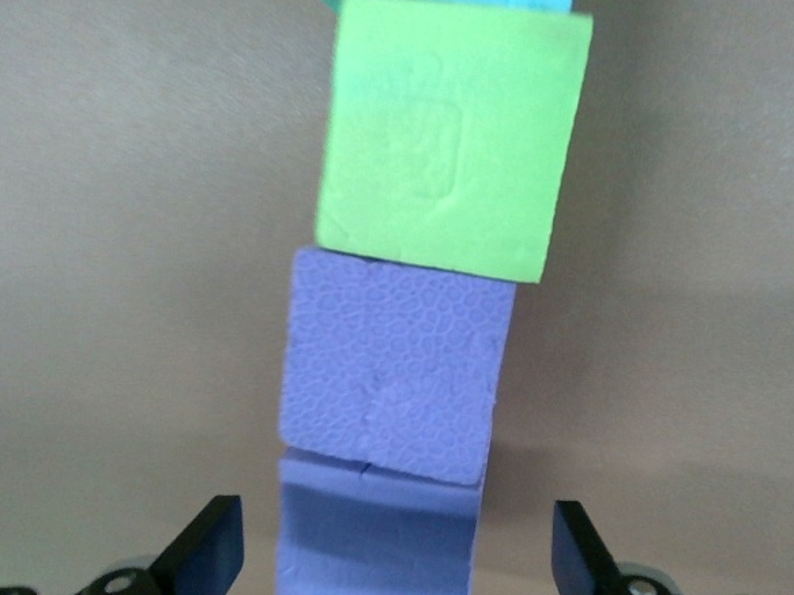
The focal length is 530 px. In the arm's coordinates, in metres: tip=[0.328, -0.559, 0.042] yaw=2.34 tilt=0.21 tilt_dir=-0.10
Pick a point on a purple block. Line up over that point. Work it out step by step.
Purple block: at (395, 351)
Where the gripper would land: (398, 526)
Offset right in the image: about 0.004 m
Offset up in the image: about 0.060 m
Image right, in the arm's axes = (cos(yaw), sin(yaw)) = (cos(2.34), sin(2.34)) = (-0.696, 0.718)
Image up, in the arm's axes = (-sin(yaw), cos(yaw)) = (-0.718, -0.696)
Move = offset right * image right + offset up * image up = 0.004 * (-0.696, 0.718) + 0.060 * (-0.718, -0.696) = (-0.046, -0.039) m
Target = tip + move = (0.328, -0.559) + (-0.046, -0.039) = (0.282, -0.598) m
Distance to move = sqrt((-0.046)^2 + (-0.039)^2) = 0.060 m
Lined up before moving (within 0.02 m)? 0.060 >= 0.02, so no
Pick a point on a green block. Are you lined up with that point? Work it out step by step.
Green block: at (456, 95)
Where the gripper would land: (398, 526)
Offset right in the image: about 0.021 m
Offset up in the image: about 0.123 m
Image right, in the arm's axes = (cos(yaw), sin(yaw)) = (cos(2.34), sin(2.34)) = (-0.696, 0.718)
Image up, in the arm's axes = (-sin(yaw), cos(yaw)) = (-0.718, -0.696)
Move = offset right * image right + offset up * image up = 0.021 * (-0.696, 0.718) + 0.123 * (-0.718, -0.696) = (-0.103, -0.071) m
Target = tip + move = (0.328, -0.559) + (-0.103, -0.071) = (0.225, -0.630) m
Distance to move = sqrt((-0.103)^2 + (-0.071)^2) = 0.125 m
Lined up (within 0.02 m)? 0.125 >= 0.02, so no
